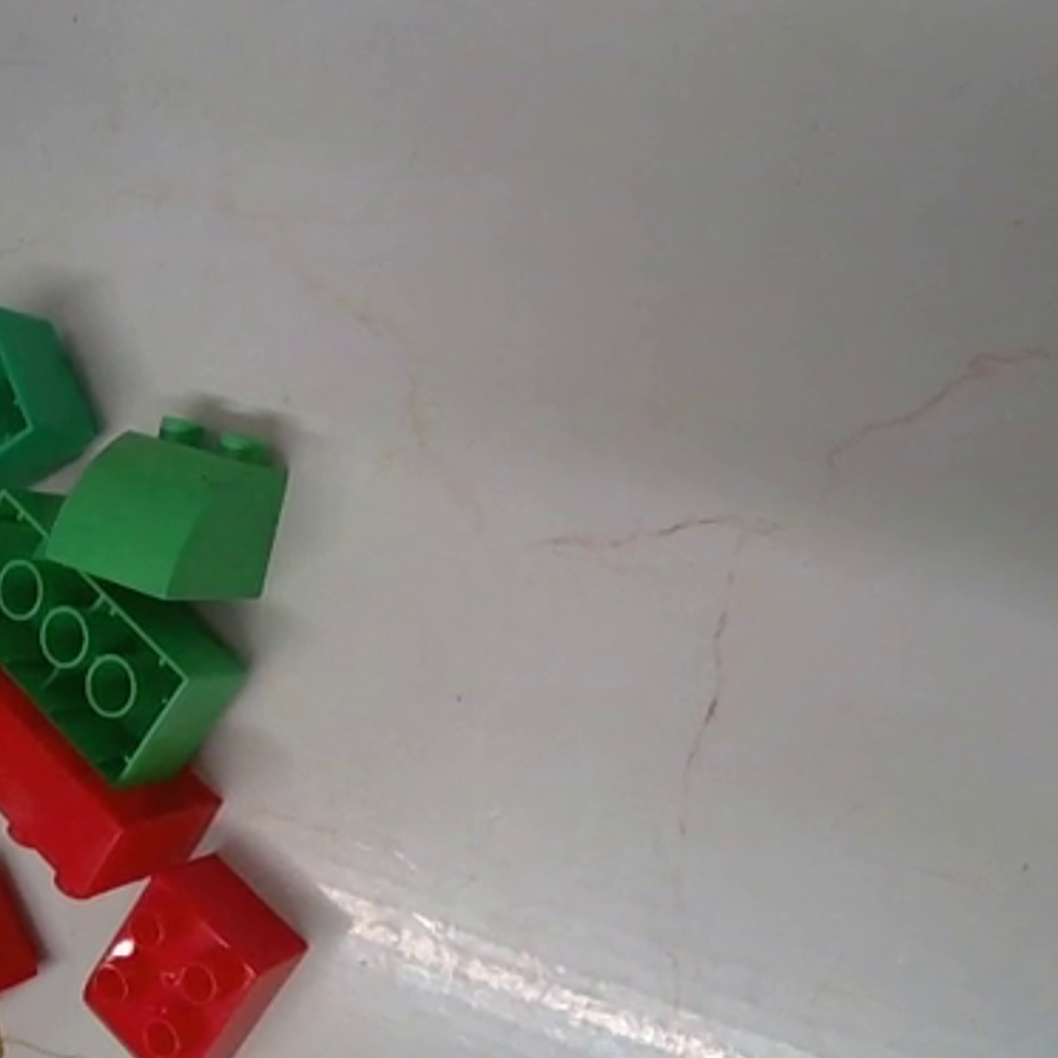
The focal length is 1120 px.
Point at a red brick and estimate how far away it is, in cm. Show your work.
Position in the image: (197, 974)
Opposite edges: (130, 1055), (248, 888)
Apparent size = sqrt((248 - 130)**2 + (1055 - 888)**2) = 204 px
True size ~ 4.2 cm
Distance from the camera = focal length * true size / apparent size = 1120 * 4.2 / 204 = 23.1 cm
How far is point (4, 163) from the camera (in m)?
0.266
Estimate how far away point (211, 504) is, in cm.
21.9
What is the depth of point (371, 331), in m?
0.231
